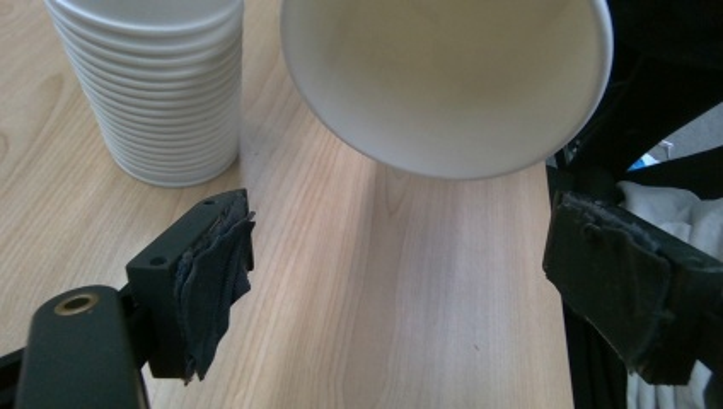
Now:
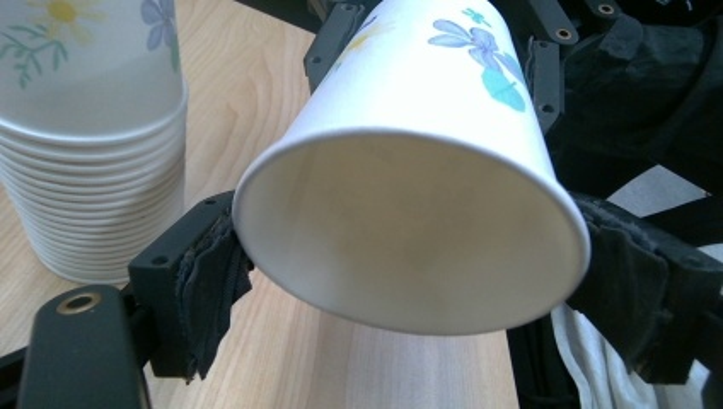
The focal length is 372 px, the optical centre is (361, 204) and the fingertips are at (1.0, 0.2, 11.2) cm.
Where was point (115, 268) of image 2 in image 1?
[183, 170]
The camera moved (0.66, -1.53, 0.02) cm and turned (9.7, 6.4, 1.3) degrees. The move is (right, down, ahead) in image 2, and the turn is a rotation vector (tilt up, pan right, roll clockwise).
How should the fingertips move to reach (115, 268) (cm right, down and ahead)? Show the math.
Match in image 1: (183, 170)
Lens distortion: small
Corrected for the turn = (183, 170) rotated by (-9.7, -6.4, -1.3) degrees = (129, 238)
Shift in y = 238 - 268 = -30 px
Pixels from centre = 238 - 204 = 34 px
Depth = (focal length × move down - pixels from centre × move ahead) / shift = (372 × (-1.53) - 34 × 0.02) / (-30) = (-569.16 - 0.68) / (-30) = -569.84 / (-30) = 19.0 cm
Right of the camera = (x - centre x) × depth / focal length = (115 - 361) × 19.0 / 372 = -12.6 cm
Down from the camera = (y - centre y) × depth / focal length = (268 - 204) × 19.0 / 372 = 3.3 cm
Offset = (right, down, depth) - fingertips = (-12.6, 3.3, 19.0) - (1.0, 0.2, 11.2) = (-13.6, 3.1, 7.8) cm
Would the fingertips close on that exact spot? no
